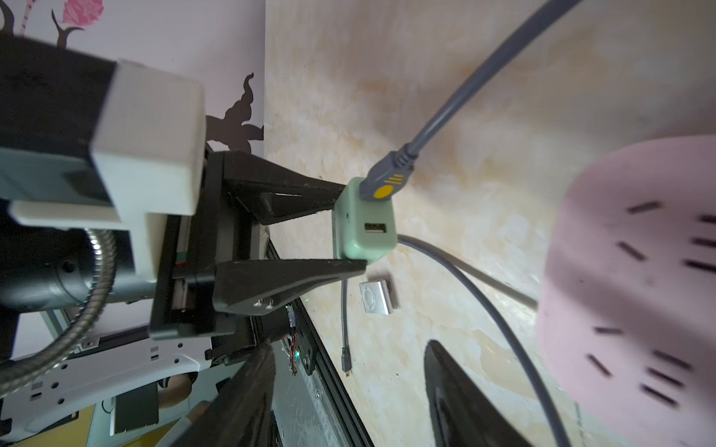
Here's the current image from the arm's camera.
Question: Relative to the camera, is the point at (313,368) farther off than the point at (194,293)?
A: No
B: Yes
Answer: B: Yes

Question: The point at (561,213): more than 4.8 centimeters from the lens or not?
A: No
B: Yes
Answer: B: Yes

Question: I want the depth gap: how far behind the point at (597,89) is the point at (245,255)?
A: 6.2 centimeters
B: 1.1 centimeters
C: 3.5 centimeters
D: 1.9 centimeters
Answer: A: 6.2 centimeters

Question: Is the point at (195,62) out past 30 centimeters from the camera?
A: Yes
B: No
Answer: A: Yes

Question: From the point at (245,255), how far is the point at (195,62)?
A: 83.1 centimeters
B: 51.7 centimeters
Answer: B: 51.7 centimeters

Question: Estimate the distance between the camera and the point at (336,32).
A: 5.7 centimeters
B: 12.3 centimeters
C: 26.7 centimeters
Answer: C: 26.7 centimeters

